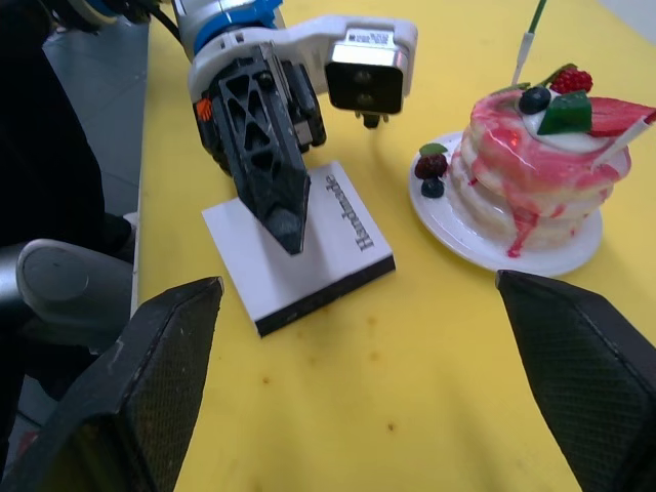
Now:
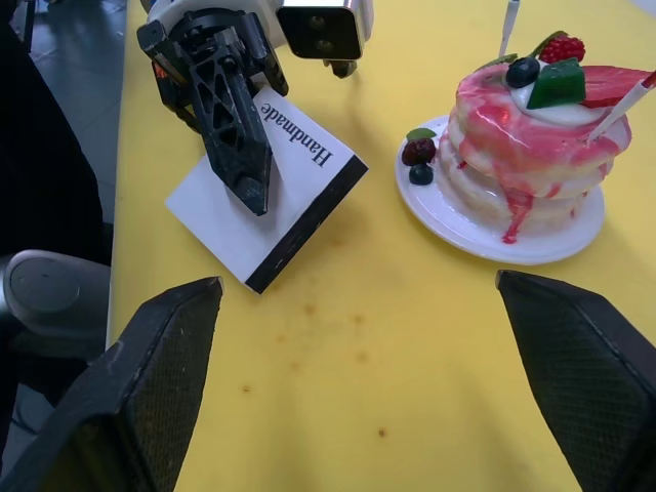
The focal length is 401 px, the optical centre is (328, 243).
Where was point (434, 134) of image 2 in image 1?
[445, 150]
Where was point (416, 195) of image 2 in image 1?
[427, 207]
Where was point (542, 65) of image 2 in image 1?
[553, 95]
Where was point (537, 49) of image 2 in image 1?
[549, 79]
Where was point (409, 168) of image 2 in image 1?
[421, 181]
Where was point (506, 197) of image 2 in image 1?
[513, 214]
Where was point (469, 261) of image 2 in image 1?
[475, 272]
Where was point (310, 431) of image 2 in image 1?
[325, 422]
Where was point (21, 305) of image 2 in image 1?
[32, 293]
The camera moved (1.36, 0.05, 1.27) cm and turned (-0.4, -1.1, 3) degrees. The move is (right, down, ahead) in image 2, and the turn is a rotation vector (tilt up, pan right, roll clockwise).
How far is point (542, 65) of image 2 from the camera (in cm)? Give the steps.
Match in image 1: (553, 95)
Lens distortion: small
With the camera's turn undone = (553, 95) rotated by (0.4, 1.1, -3) degrees = (556, 78)
Disparity in x = 556 - 542 = 14 px
Pixels from centre = 556 - 328 = 228 px
Depth = (focal length · move right - pixels from centre · move ahead) / disparity = (401 · 1.36 - 228 · 1.27) / 14 = (545.36 - 289.56) / 14 = 255.8 / 14 = 18.3 cm
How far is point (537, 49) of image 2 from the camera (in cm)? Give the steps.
Match in image 1: (549, 79)
Lens distortion: small
With the camera's turn undone = (549, 79) rotated by (0.4, 1.1, -3) degrees = (551, 62)
Disparity in x = 551 - 537 = 14 px
Pixels from centre = 551 - 328 = 223 px
Depth = (focal length · move right - pixels from centre · move ahead) / disparity = (401 · 1.36 - 223 · 1.27) / 14 = (545.36 - 283.21) / 14 = 262.15 / 14 = 18.7 cm
